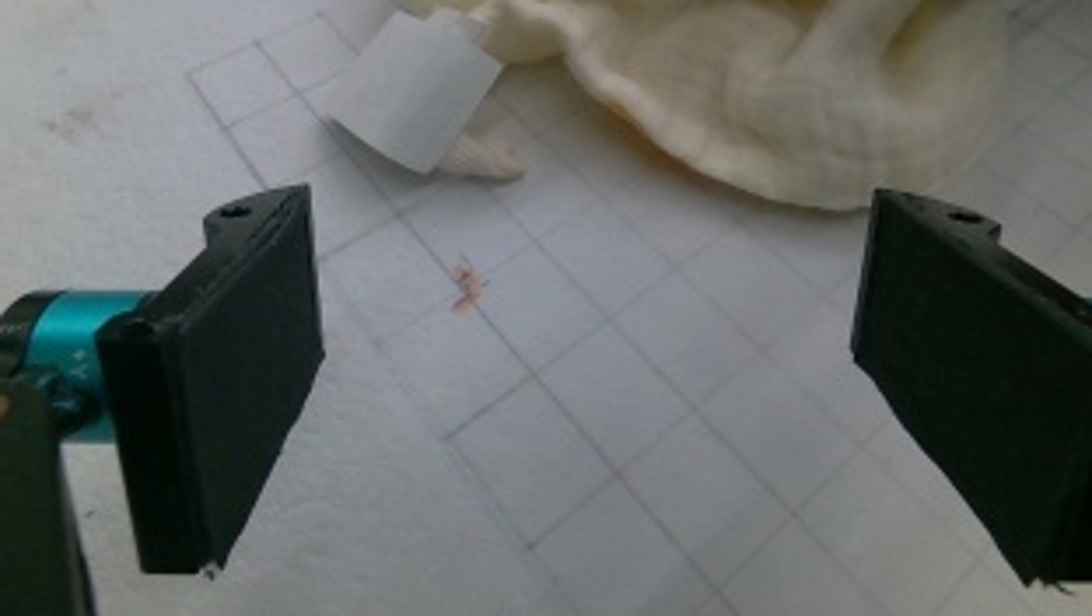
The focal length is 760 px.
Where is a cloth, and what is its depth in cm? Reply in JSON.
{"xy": [719, 5], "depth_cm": 18.2}
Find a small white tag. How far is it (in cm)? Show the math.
Position in the image: (407, 92)
Opposite edges: (371, 144), (461, 15)
Span in the image = √((461 - 371)² + (144 - 15)²) = 157 px
Real span ≈ 3.7 cm
Distance = focal length · real span / span in the image = 760 · 3.7 / 157 = 17.9 cm
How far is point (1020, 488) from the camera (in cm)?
7.0
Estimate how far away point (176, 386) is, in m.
0.065
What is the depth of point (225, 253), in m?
0.080
